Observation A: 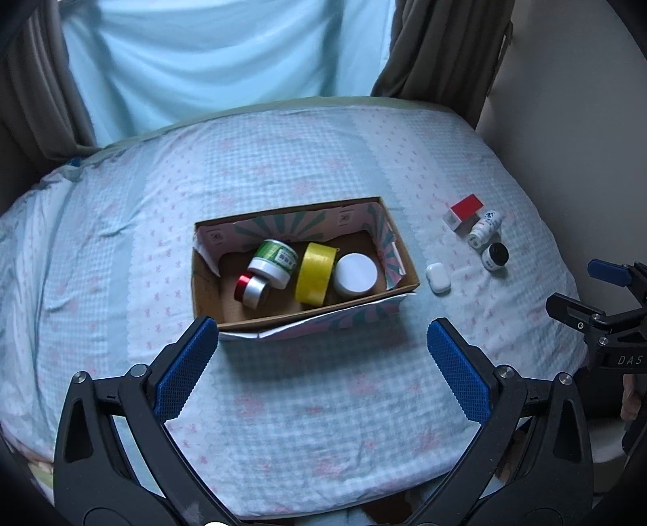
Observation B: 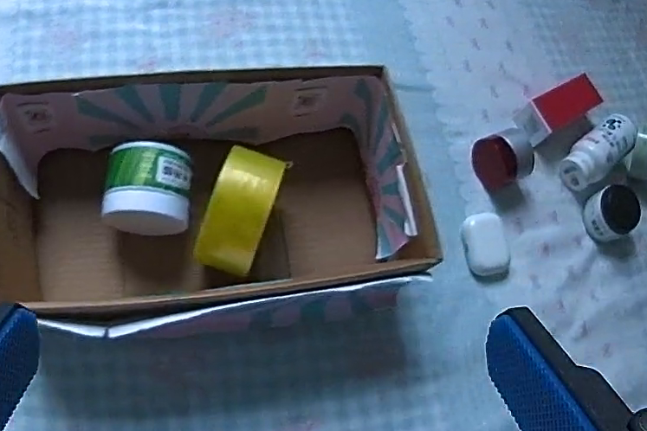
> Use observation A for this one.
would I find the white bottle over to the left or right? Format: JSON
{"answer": "right"}
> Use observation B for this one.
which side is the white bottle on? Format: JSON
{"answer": "right"}
